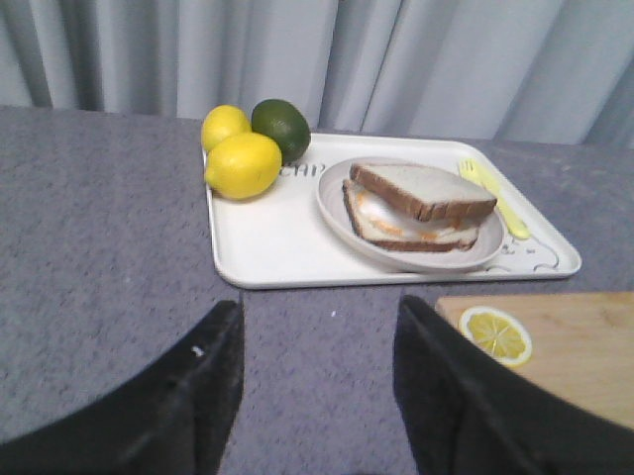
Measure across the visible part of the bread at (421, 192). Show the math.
Physical span ≈ 14.0 cm
Endpoints: (357, 182), (495, 205)
Span in the image = √((495 − 357)² + (205 − 182)²) = 140 px
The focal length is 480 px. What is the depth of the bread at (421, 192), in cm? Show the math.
Depth = focal length × physical span ÷ span in the image = 480 × 14.0 ÷ 140 = 48.0 cm
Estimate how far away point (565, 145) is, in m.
0.75
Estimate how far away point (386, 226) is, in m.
0.46
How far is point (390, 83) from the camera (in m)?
0.66
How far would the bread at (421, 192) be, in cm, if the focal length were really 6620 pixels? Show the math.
Depth = focal length × physical span ÷ span in the image = 6620 × 14.0 ÷ 140 = 662.0 cm
